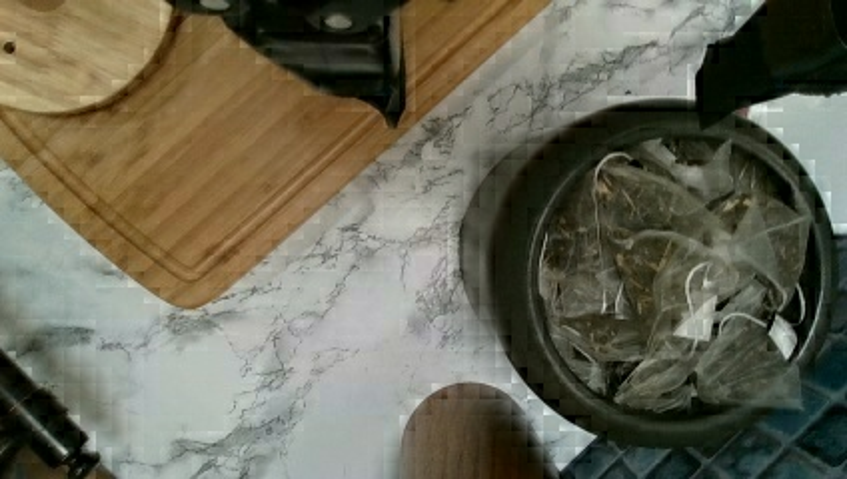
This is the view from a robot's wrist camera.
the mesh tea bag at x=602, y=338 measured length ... 3.2 cm.
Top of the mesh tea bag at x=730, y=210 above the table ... 15.4 cm.
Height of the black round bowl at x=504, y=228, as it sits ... 14.6 cm.
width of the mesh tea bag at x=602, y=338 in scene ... 2.0 cm.
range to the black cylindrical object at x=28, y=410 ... 30.8 cm.
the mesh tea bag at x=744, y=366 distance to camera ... 25.9 cm.
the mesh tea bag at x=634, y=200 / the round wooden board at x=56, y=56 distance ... 31.6 cm.
